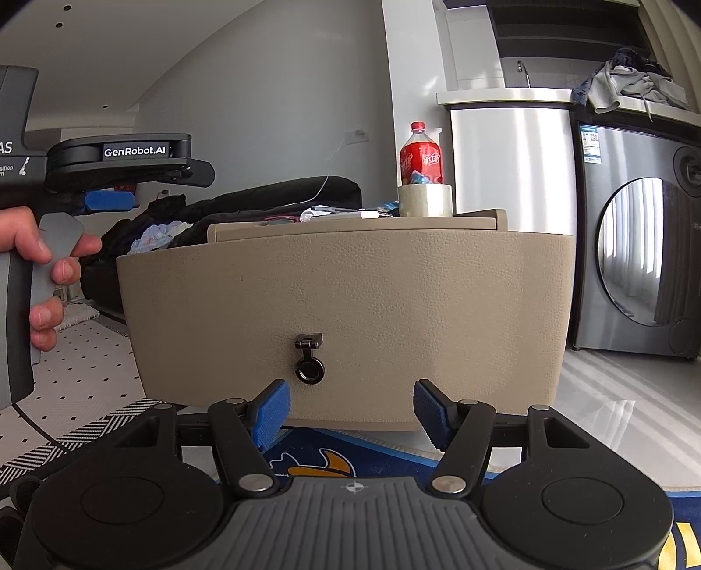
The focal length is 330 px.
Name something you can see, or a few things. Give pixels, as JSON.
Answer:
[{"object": "patterned rug", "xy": [66, 433]}]

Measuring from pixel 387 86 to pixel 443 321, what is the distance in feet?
6.520

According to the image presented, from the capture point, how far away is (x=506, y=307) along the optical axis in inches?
8.71

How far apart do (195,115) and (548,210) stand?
3136mm

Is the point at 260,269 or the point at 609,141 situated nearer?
the point at 260,269

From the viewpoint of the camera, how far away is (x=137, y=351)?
28.1 centimetres

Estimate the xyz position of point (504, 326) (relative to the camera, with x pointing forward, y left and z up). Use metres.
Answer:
(0.225, -0.114, -0.012)

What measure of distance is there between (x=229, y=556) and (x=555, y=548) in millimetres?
51

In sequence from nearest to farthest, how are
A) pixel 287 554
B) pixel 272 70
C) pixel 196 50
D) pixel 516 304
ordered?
pixel 287 554
pixel 516 304
pixel 272 70
pixel 196 50

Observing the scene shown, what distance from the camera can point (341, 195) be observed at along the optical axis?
1.768m

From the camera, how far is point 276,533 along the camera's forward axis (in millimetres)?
42

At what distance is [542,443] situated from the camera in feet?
0.214

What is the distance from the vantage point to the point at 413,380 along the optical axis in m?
0.246

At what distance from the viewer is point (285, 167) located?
7.129ft

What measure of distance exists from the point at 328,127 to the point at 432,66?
98.4 cm

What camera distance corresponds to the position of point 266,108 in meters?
2.107

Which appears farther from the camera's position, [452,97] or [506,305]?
[452,97]

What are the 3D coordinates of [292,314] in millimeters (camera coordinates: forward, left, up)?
(245, 45, -3)
